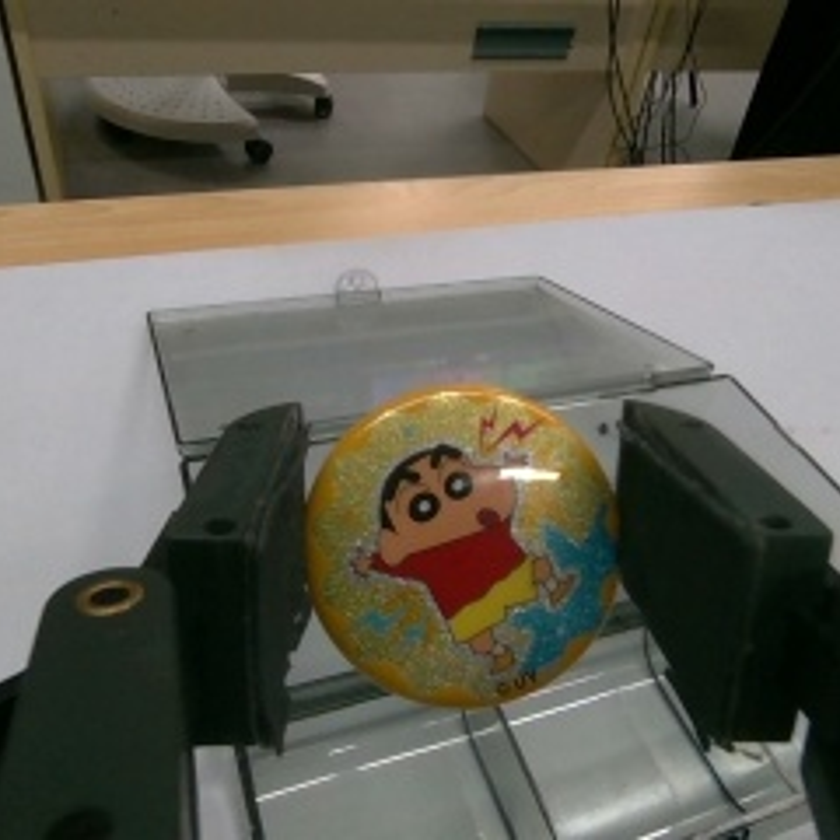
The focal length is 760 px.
Edge to edge, the round cartoon badge spans 3.7 centimeters.
The round cartoon badge is at a depth of 9.1 centimeters.
